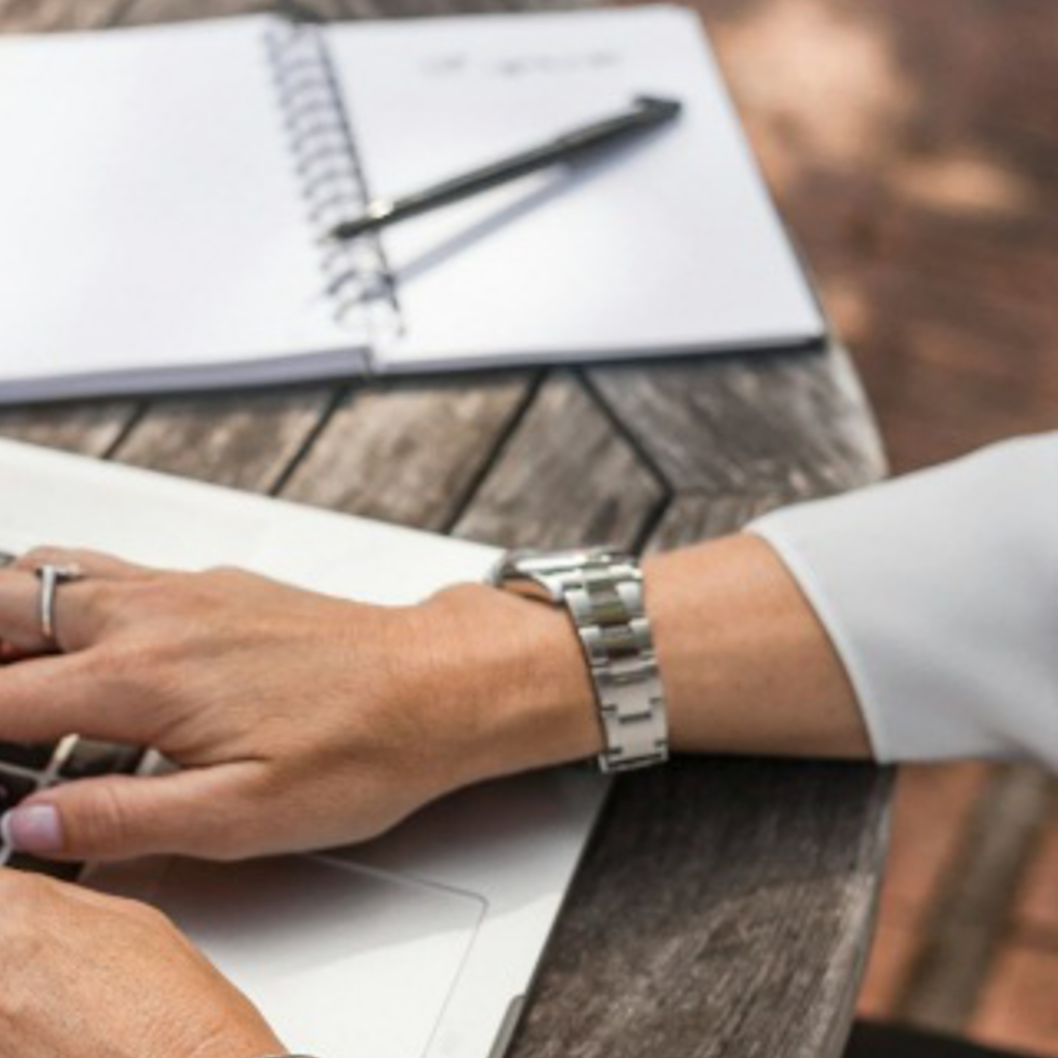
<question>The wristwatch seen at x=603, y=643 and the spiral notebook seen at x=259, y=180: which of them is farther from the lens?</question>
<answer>The spiral notebook.</answer>
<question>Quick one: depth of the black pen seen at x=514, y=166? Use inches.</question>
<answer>44.8 inches.</answer>
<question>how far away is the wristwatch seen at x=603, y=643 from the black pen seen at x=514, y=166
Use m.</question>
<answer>0.206 meters.</answer>
